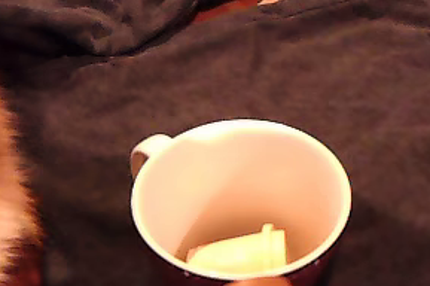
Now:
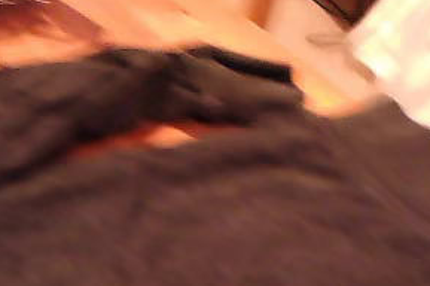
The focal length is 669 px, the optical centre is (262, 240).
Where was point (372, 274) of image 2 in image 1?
out of view
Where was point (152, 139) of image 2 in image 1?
[263, 2]
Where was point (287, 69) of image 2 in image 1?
out of view
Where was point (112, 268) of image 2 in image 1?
[245, 108]
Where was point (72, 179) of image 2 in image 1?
[203, 38]
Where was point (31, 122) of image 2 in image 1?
out of view
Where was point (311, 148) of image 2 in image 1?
out of view
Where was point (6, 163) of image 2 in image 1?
[150, 27]
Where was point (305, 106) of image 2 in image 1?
out of view
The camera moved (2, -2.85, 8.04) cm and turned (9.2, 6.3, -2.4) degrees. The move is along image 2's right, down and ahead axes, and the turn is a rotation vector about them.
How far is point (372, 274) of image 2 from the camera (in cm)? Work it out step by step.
Same point in image 1: out of view, so can't triangulate
Depth by eye ≈ 33.3 cm
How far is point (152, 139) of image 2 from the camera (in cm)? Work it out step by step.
Same point in image 1: (263, 2)
Lens distortion: small
Without the rotation = (263, 2) rotated by (-9.2, -6.3, 2.4) degrees = (198, 115)
Shift in x = 198 − 152 = 46 px
Pixels from centre = 198 − 262 = -64 px
Depth = (focal length × move right − pixels from centre × move ahead) / shift = (669 × 2 − (-64) × 8.04) / 46 = (1338 − (-514.56)) / 46 = 1852.56 / 46 = 40.3 cm
